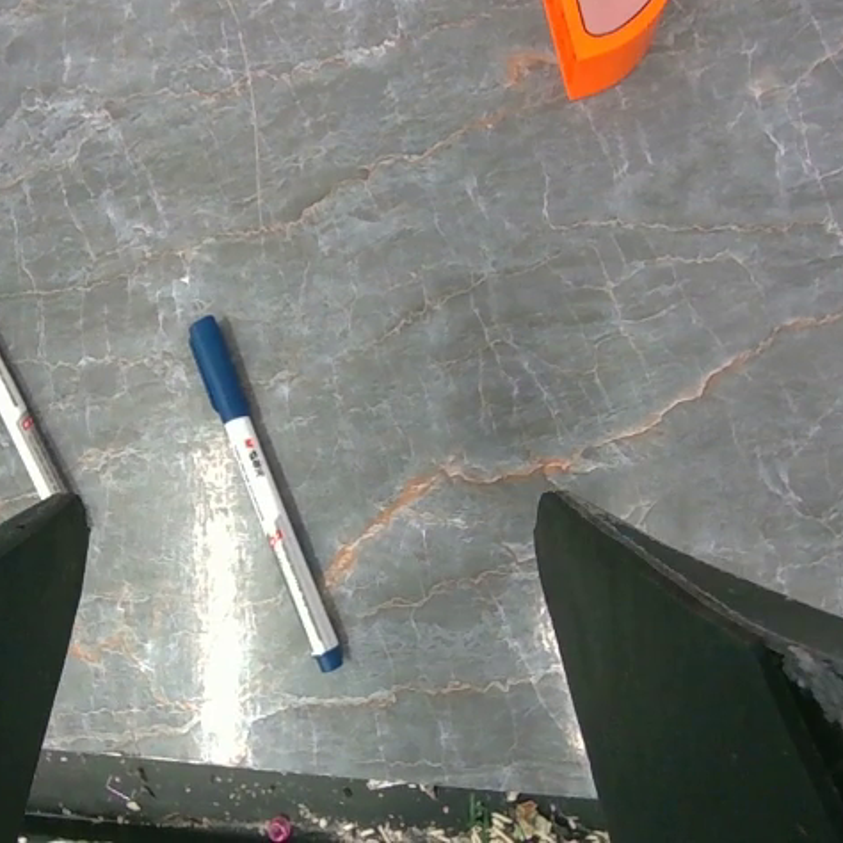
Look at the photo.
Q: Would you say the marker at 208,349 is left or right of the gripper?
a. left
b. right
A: a
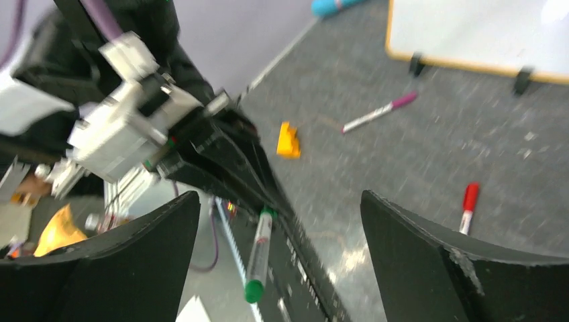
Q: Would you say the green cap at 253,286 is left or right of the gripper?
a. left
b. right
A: a
